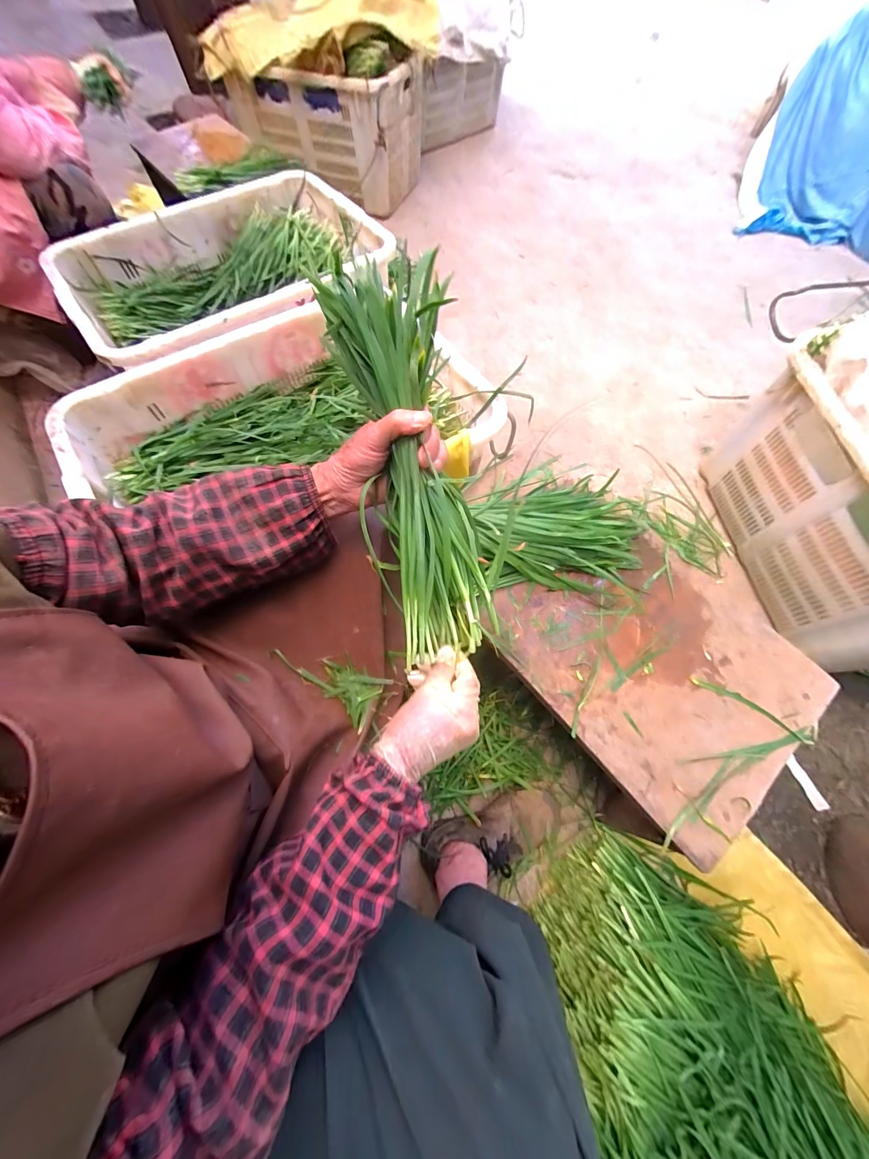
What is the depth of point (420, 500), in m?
0.331
